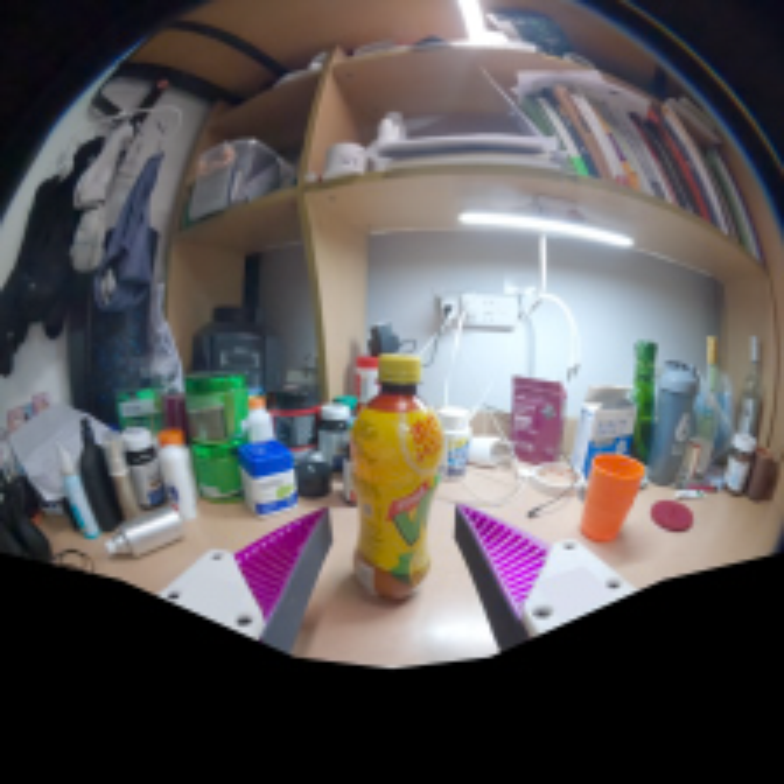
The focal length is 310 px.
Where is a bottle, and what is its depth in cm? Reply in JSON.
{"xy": [397, 481], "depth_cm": 19.0}
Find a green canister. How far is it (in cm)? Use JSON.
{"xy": [218, 428], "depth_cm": 35.0}
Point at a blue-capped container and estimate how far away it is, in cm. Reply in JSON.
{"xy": [271, 474], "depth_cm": 33.6}
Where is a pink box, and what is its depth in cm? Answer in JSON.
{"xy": [537, 418], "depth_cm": 51.2}
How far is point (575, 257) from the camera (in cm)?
61.5
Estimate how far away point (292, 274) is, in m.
0.778
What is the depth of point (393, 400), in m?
0.199
